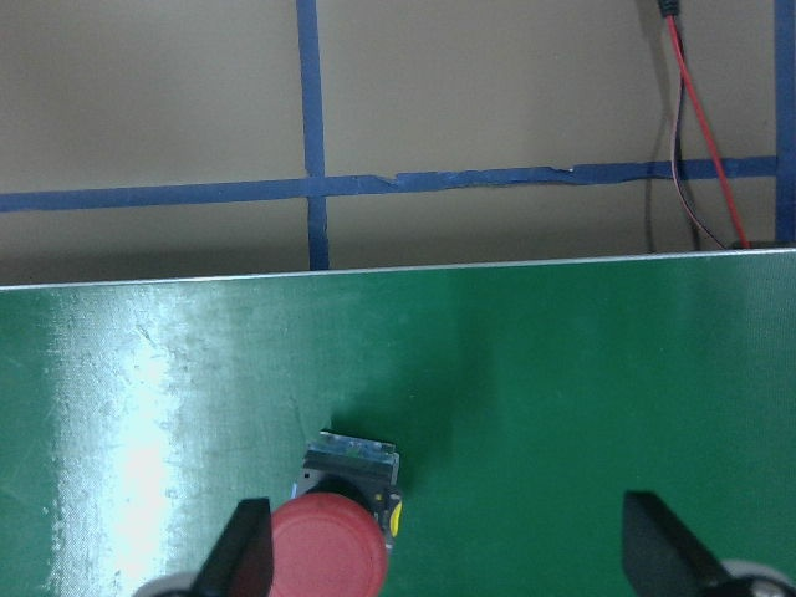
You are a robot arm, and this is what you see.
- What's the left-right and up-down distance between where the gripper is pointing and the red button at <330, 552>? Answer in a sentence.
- Move 3.6 cm left and 3.2 cm down to align with the red button at <330, 552>.
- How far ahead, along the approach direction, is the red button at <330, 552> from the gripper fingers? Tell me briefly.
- Something like 3.2 cm.
